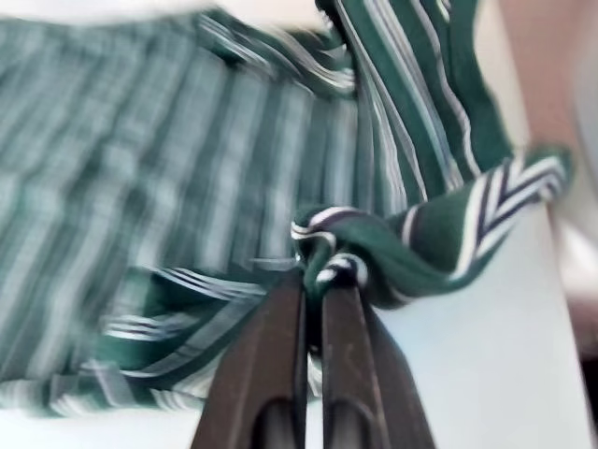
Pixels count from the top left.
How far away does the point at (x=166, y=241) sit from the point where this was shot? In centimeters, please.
15.8 cm.

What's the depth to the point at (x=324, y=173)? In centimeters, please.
About 17.8 cm.

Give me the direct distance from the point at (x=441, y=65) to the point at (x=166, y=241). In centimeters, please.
About 20.6 cm apart.

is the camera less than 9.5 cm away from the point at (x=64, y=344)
No.

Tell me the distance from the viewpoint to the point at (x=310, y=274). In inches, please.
Depth: 2.9 in.

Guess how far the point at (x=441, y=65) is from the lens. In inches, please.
Its depth is about 7.4 in.

